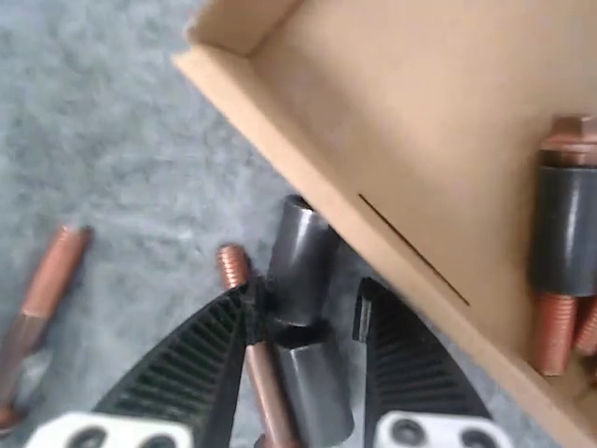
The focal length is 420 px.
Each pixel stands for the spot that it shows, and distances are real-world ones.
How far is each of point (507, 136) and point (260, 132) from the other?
3.32 inches

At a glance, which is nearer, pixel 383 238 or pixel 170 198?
pixel 383 238

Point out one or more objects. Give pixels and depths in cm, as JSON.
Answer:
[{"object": "bolt", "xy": [233, 263], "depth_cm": 14.3}, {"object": "cardboard box", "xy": [401, 104], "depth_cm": 13.7}, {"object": "dark sleeve", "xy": [300, 256], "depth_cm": 13.1}]

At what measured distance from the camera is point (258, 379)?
0.142 m

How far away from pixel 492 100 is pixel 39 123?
152 millimetres

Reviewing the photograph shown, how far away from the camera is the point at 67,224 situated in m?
0.152

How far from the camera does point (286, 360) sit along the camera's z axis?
0.135 m

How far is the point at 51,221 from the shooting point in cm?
15.3

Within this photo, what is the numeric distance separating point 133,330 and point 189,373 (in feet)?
0.258

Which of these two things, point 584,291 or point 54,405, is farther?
point 54,405

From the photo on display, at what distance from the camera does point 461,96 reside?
135 millimetres

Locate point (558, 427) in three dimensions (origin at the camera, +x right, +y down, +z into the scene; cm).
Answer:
(6.8, 5.4, 10.9)

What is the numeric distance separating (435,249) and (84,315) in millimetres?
129

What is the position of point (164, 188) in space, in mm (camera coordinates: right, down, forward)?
(-46, -12, 150)

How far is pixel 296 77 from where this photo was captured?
137mm

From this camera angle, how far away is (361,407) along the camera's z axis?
0.511 ft

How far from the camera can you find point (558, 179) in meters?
0.117

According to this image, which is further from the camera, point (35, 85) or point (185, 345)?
point (35, 85)
